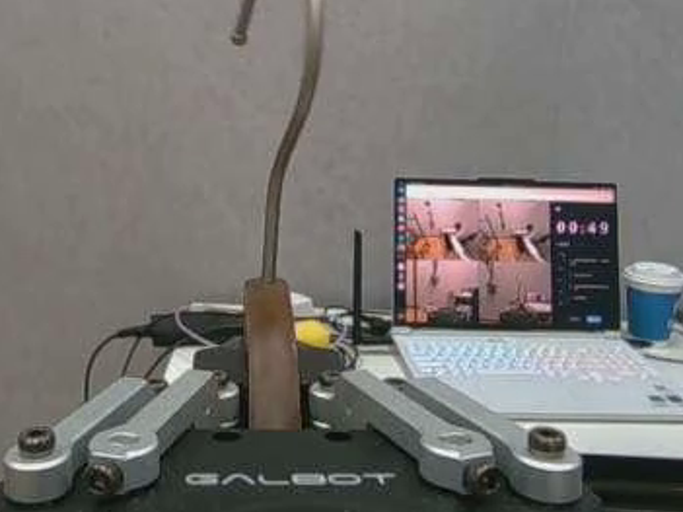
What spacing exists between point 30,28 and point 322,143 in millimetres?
557

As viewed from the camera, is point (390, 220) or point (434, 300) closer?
point (434, 300)

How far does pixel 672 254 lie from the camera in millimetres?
1438

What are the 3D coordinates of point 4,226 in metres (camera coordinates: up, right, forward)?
(0.052, -0.619, 1.339)

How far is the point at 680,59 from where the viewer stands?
1.354 m

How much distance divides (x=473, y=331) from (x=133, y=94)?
0.696 meters

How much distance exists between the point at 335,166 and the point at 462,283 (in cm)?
31.5

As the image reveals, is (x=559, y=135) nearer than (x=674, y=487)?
No

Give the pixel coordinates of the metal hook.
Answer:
(308,80)

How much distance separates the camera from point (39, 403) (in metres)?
1.425

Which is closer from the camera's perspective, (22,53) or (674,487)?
(674,487)

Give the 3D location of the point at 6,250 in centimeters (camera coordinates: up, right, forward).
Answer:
(0.9, -61.9, 135.0)

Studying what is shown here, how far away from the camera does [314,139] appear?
1.295m

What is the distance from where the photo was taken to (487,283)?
3.976 ft

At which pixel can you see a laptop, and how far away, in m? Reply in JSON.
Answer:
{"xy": [503, 257], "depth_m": 1.216}

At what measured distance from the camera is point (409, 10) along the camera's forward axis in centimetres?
130.2

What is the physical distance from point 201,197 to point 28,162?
1.062 feet

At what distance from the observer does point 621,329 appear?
1.302 m

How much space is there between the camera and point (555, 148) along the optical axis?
4.520ft
